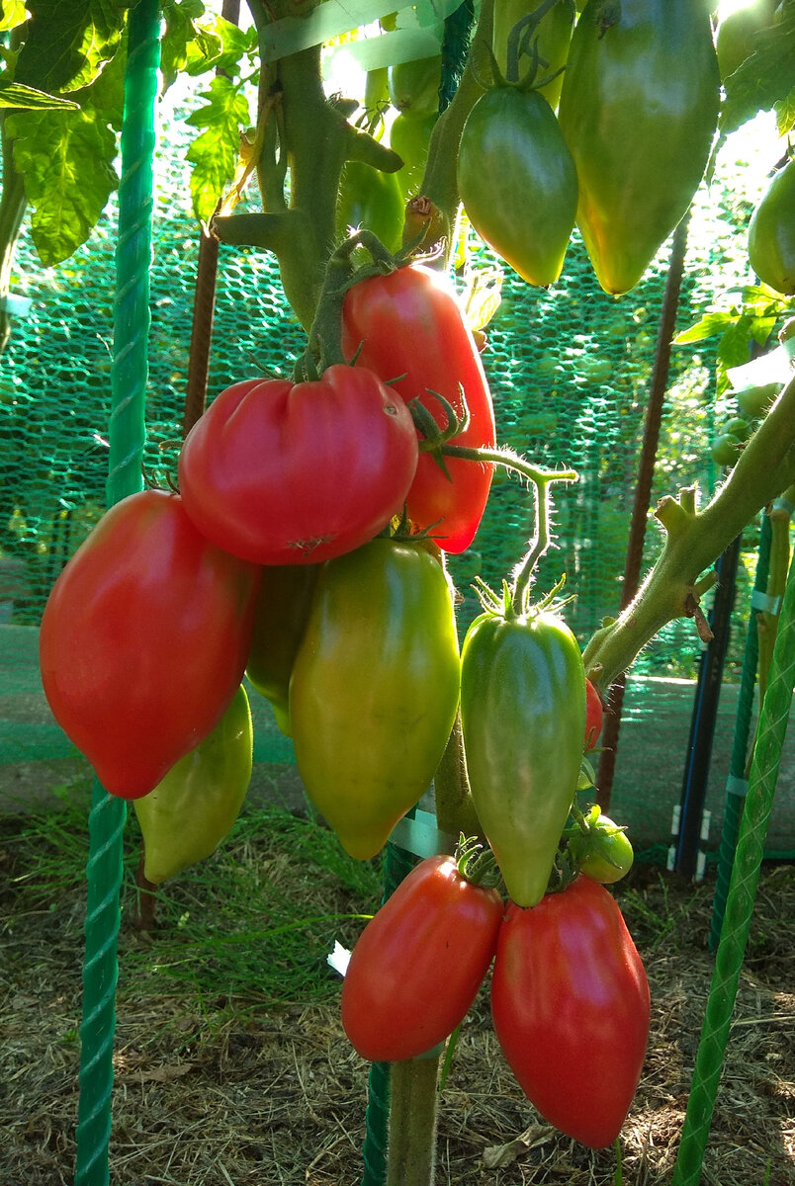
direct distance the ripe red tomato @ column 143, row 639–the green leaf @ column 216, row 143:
355 mm
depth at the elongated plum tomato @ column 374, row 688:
531 mm
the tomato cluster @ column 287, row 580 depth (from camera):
561 mm
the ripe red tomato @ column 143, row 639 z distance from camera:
518 mm
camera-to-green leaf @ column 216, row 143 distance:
780 mm
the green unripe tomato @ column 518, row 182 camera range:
537 mm
